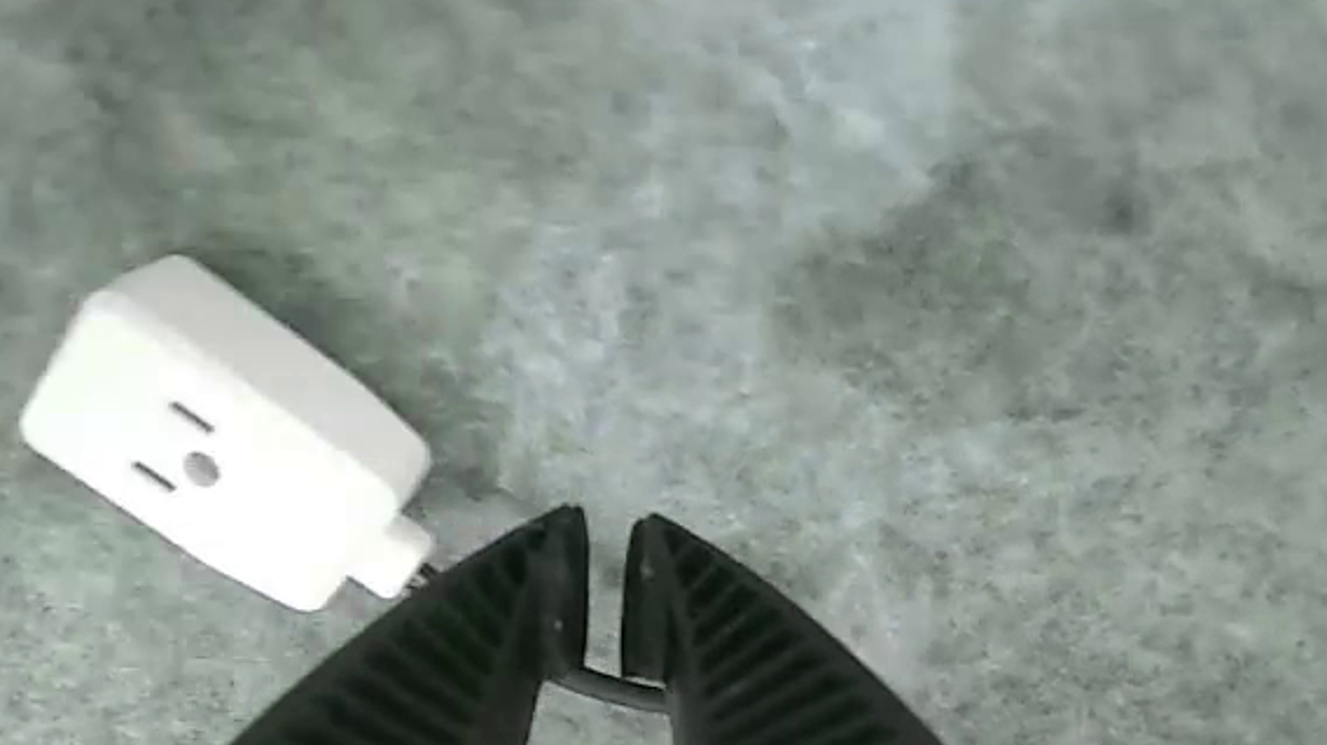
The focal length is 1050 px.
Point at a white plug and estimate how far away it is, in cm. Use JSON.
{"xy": [181, 400], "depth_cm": 14.1}
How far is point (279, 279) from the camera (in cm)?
15.6
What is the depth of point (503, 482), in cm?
17.0
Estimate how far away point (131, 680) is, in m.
0.187
